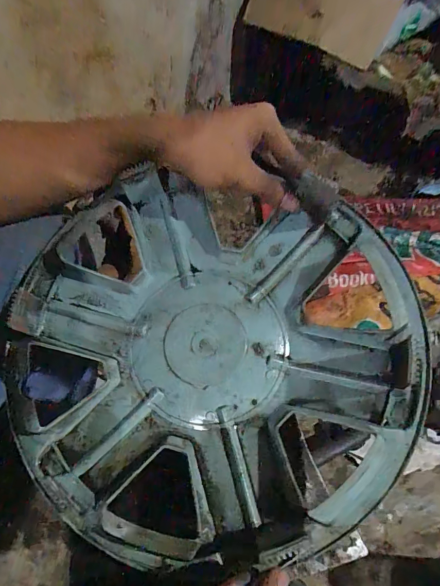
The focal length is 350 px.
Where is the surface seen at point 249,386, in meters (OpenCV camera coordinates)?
(0.026, 0.083, 0.298)

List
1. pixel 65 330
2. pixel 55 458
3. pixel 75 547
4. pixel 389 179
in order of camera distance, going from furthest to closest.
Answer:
pixel 389 179 > pixel 75 547 > pixel 65 330 > pixel 55 458

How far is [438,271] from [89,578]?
1.143m

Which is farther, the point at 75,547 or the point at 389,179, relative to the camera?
the point at 389,179

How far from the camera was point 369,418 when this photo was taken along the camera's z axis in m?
0.278

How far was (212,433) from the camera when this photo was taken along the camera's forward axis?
292 mm

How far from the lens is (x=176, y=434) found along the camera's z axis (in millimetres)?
294

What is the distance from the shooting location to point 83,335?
1.069 feet

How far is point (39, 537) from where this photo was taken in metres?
0.569

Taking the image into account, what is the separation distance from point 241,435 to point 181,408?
57 millimetres

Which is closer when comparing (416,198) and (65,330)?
(65,330)

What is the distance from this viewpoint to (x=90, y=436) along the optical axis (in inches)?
11.47

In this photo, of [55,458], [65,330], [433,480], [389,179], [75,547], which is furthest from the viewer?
[389,179]

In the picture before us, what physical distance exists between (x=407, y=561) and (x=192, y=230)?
0.705 meters

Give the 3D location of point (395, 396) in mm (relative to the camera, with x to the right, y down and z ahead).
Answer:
(139, 83, 276)

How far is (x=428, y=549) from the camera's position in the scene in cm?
63.2

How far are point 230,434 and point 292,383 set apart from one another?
7.0 cm

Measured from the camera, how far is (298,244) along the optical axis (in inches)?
13.50

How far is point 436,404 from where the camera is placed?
2.386ft

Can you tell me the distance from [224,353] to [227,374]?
0.019m

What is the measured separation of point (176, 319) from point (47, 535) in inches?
21.86

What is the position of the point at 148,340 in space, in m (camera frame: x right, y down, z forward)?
(-0.069, 0.047, 0.326)

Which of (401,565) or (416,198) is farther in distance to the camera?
(416,198)
